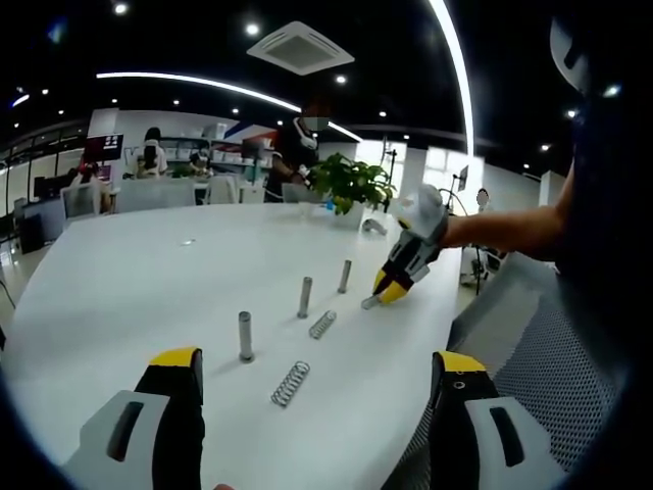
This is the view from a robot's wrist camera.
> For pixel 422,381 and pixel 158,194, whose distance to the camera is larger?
Pixel 158,194.
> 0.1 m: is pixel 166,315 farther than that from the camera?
Yes.
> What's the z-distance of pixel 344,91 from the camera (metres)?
3.169 m.
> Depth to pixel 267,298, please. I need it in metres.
0.321 m.
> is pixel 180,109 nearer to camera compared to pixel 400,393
No.
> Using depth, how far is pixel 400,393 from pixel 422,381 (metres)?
0.039 m.
